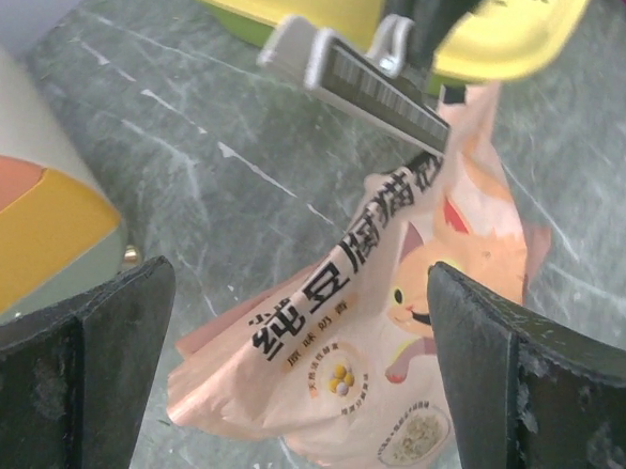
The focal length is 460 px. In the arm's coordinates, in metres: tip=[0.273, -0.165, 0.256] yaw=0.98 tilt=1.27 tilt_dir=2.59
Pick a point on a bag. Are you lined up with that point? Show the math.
Bag: at (308, 368)
Spot straight below the gripper: (331, 320)
Error right in the picture ≈ -0.013 m
Error up in the picture ≈ -0.024 m
Picture right, in the arm's axes = (cos(yaw), sin(yaw)) = (cos(0.98), sin(0.98)) = (0.557, 0.830)
Picture up, in the arm's axes = (-sin(yaw), cos(yaw)) = (-0.830, 0.557)
Move = error right × picture right + error up × picture up = -0.013 × (0.557, 0.830) + (-0.024) × (-0.830, 0.557) = (0.013, -0.024) m
Target = tip + move = (0.273, -0.165) + (0.013, -0.024) = (0.286, -0.189) m
Distance to move = √(0.013² + (-0.024)²) = 0.027 m
Lined up (within 0.02 m)? 0.027 ≥ 0.02, so no
